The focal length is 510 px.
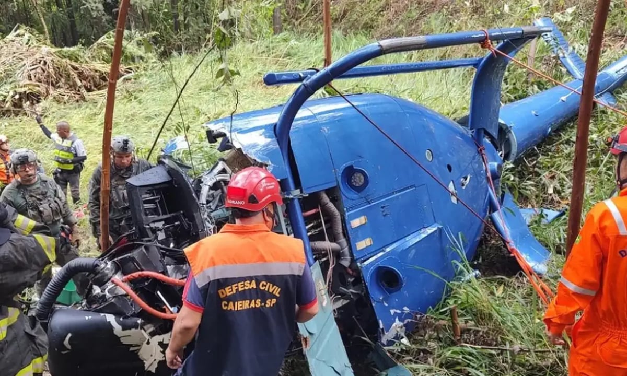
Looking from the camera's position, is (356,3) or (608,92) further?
(356,3)

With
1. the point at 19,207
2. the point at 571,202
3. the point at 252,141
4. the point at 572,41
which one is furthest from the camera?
the point at 572,41

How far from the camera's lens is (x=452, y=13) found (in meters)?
10.1

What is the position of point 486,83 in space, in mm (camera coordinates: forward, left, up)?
(4207, -1416, 859)

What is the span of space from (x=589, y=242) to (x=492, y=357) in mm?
1475

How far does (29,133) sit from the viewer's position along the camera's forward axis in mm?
10031

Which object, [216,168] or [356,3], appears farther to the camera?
[356,3]

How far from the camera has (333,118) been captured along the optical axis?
3.46 m

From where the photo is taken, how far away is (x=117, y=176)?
4852mm

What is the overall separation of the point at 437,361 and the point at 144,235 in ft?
6.68

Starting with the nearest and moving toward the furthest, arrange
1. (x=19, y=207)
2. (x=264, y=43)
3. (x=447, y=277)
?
(x=447, y=277)
(x=19, y=207)
(x=264, y=43)

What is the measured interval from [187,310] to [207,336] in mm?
152

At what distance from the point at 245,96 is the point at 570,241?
747 cm

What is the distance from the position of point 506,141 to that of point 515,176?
2.67 feet

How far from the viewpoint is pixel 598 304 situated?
7.16 feet

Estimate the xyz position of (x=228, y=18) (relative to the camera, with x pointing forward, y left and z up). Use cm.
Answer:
(269, 44, 89)

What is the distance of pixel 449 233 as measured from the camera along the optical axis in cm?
380

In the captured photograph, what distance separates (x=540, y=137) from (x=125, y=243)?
425 cm

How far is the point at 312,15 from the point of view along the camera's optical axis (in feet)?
42.2

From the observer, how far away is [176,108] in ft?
30.2

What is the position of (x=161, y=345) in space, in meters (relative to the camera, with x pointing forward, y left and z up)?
(2.74, 0.81, -0.84)

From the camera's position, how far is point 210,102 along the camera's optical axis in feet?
31.0

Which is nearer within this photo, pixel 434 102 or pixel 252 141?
pixel 252 141
